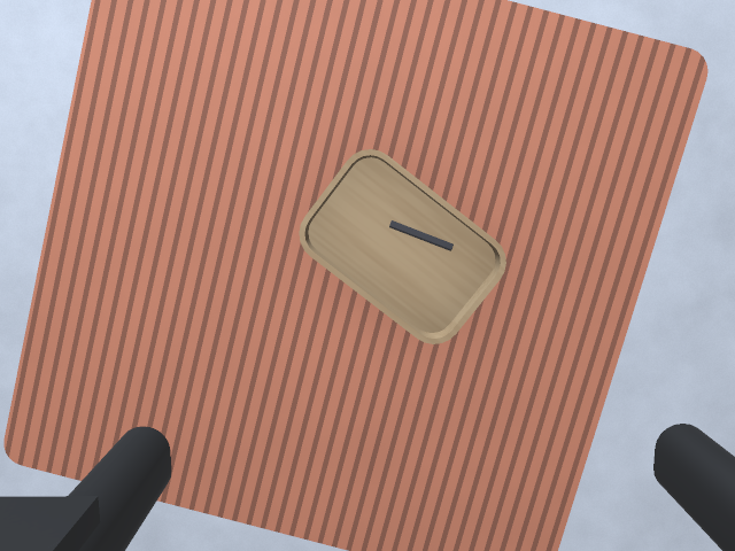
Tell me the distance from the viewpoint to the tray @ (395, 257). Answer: 39.2 centimeters
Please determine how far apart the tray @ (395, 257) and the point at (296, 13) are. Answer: 16.3 centimeters
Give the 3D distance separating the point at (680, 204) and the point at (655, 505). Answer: 19.8 centimeters
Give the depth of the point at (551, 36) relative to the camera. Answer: 37.8 centimeters
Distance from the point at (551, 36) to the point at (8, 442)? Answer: 44.0 centimeters
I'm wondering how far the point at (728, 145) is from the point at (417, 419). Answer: 26.0 centimeters
